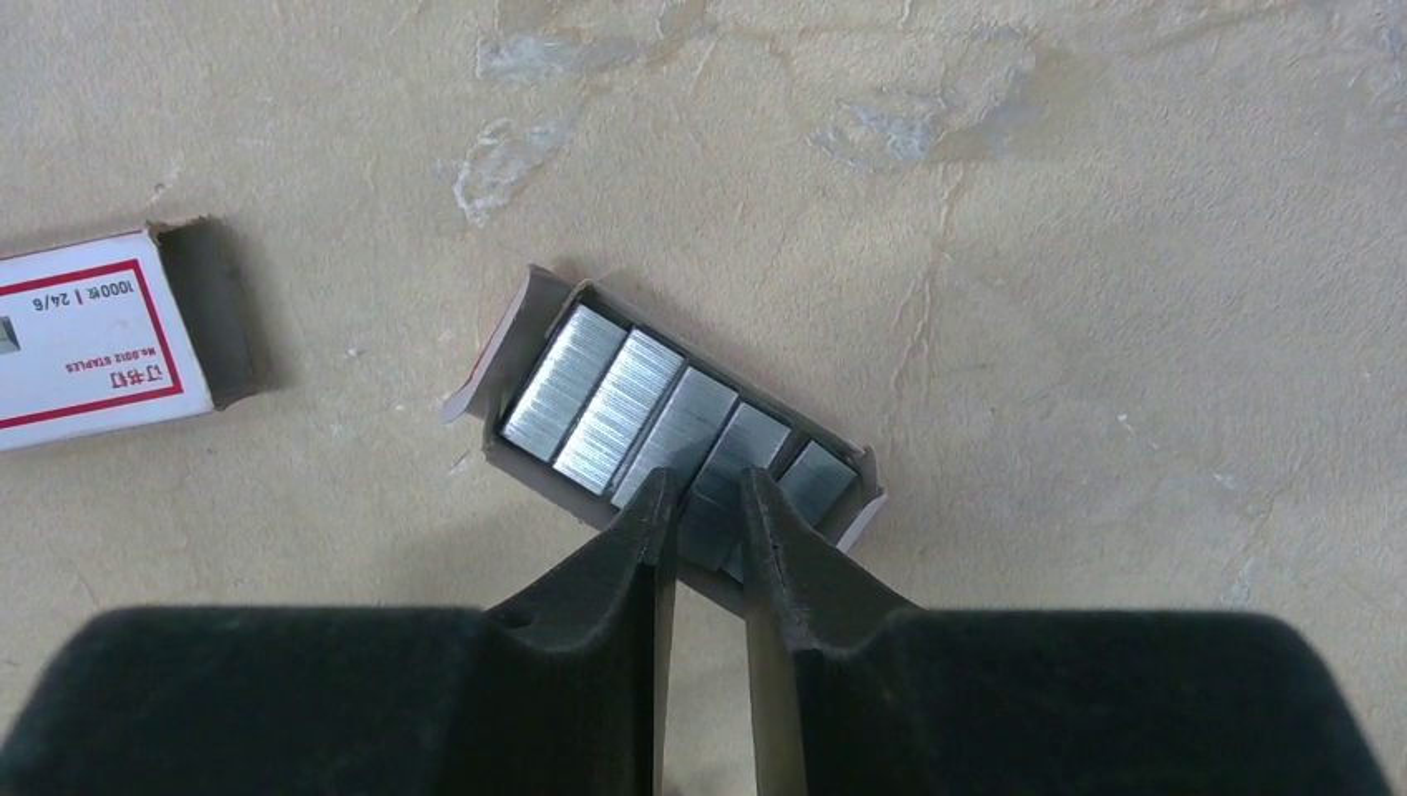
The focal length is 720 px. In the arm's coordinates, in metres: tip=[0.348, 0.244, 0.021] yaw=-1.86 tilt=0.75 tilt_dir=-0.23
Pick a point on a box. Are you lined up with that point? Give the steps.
Box: at (125, 349)
Going straight down, the gripper lands at: (710, 478)
Offset right in the image: about -0.115 m
Offset up in the image: about 0.028 m
Image right, in the arm's axes = (cos(yaw), sin(yaw)) = (cos(-1.86), sin(-1.86)) = (-0.285, -0.958)
Image up, in the arm's axes = (-sin(yaw), cos(yaw)) = (0.958, -0.285)
Move = offset right * image right + offset up * image up = -0.115 * (-0.285, -0.958) + 0.028 * (0.958, -0.285) = (0.060, 0.102) m
Goal = tip + move = (0.348, 0.244) + (0.060, 0.102) = (0.408, 0.346) m
Distance to move = sqrt(0.060^2 + 0.102^2) = 0.118 m
Lined up (within 0.02 m)? 0.118 >= 0.02, so no
